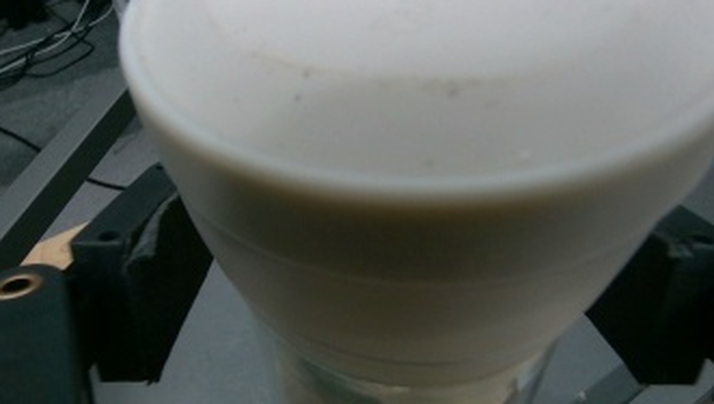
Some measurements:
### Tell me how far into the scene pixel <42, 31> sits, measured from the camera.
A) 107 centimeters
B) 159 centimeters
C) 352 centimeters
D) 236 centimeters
B)

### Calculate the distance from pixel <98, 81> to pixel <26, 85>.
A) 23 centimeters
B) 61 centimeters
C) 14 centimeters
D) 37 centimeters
A)

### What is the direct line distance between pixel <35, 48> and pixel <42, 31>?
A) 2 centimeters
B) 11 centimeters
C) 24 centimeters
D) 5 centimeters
B)

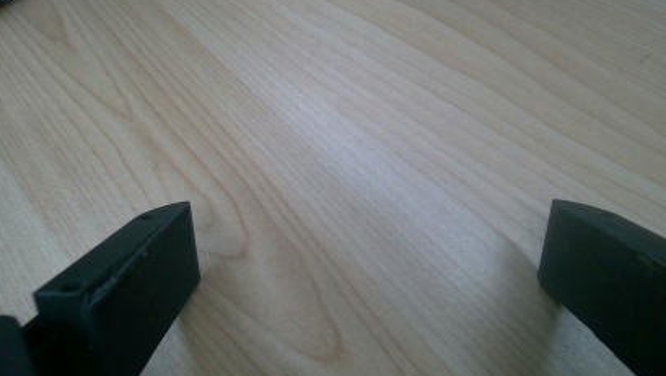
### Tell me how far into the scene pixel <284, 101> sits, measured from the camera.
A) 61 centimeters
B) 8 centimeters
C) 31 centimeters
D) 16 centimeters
D)

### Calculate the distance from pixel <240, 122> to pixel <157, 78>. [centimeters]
5 centimeters

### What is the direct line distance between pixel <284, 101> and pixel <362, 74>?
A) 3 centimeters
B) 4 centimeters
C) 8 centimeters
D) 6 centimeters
B)

